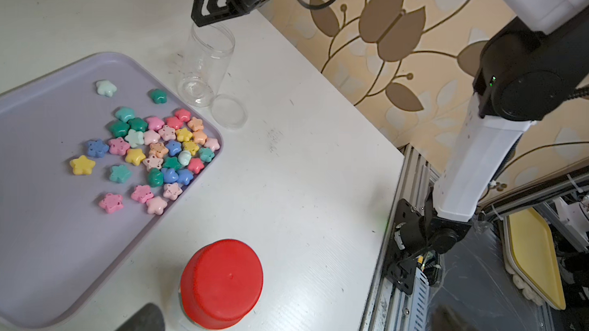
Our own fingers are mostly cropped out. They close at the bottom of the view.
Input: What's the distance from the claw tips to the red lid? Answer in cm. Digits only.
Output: 15.5
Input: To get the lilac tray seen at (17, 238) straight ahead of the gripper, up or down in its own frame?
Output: down
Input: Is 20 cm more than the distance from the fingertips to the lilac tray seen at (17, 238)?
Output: no
